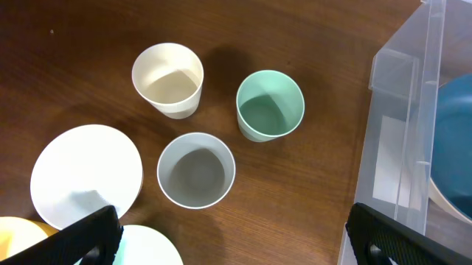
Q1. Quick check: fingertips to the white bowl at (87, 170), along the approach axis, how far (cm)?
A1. Approx. 18.6 centimetres.

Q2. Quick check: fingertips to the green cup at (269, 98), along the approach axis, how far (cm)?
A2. Approx. 24.6 centimetres.

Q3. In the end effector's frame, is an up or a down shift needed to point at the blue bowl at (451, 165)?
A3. Down.

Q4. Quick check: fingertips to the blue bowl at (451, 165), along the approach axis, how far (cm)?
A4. Approx. 22.2 centimetres.

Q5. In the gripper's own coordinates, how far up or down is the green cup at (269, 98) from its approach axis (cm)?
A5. Down: 2.9 centimetres.

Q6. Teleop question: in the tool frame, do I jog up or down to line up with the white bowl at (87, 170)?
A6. Down.

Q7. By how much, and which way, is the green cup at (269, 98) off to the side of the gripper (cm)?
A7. Right: 4.5 centimetres.

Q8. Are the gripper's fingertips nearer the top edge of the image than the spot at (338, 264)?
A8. Yes.

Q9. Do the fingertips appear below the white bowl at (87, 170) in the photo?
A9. Yes.

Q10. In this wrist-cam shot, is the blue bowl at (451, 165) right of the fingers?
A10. Yes.

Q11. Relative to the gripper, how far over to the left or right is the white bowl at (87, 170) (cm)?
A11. Left: 19.5 centimetres.

